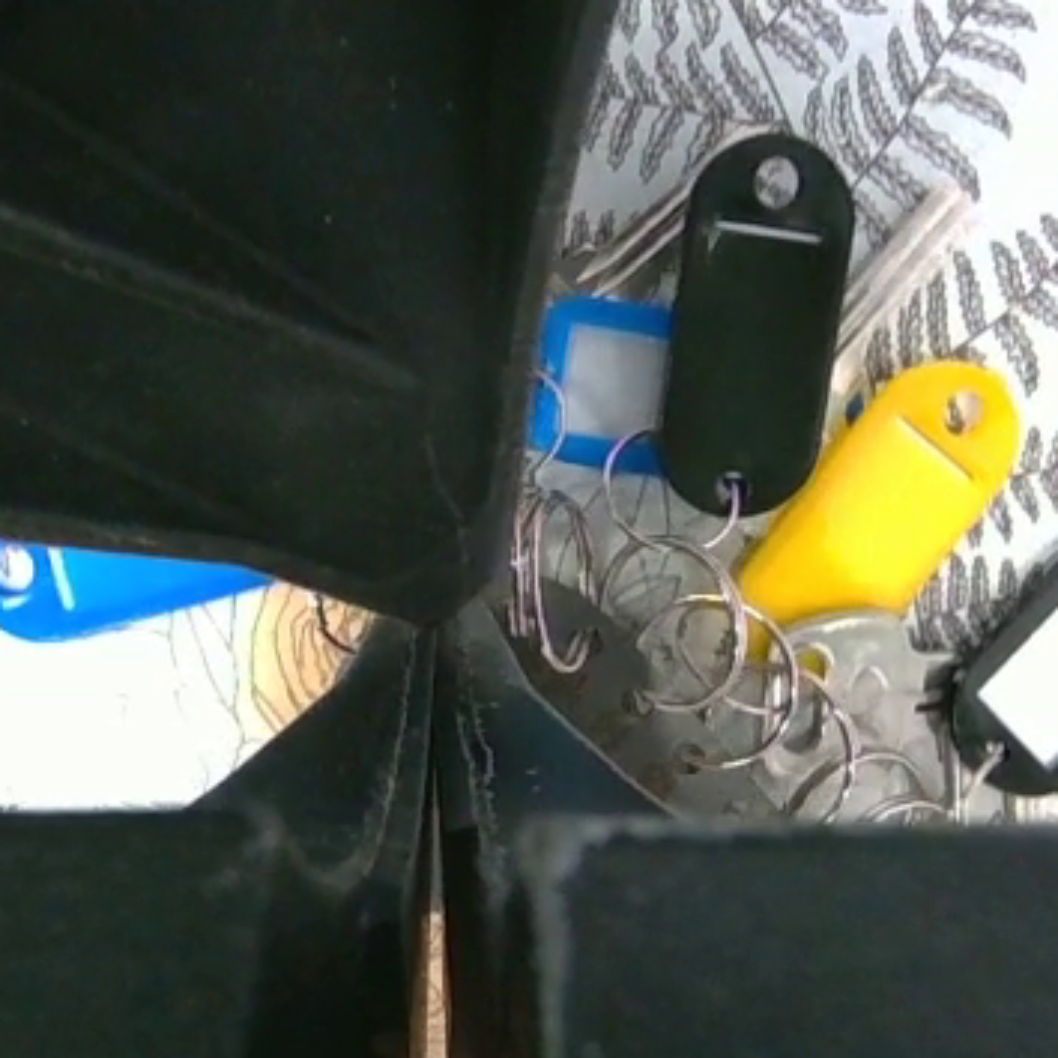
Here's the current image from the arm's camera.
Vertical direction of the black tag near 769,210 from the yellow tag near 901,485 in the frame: up
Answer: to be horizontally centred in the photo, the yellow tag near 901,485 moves left.
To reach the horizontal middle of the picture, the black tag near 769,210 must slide left.
